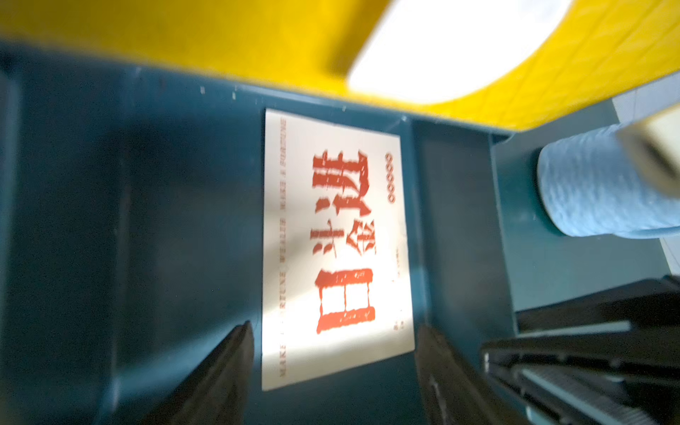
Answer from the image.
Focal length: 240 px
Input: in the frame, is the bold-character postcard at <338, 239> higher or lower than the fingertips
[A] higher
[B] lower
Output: [A] higher
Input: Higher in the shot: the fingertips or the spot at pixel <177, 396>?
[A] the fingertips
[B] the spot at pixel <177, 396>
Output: [A] the fingertips
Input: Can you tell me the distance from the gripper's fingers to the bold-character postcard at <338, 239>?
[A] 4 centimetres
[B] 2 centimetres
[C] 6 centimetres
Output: [C] 6 centimetres
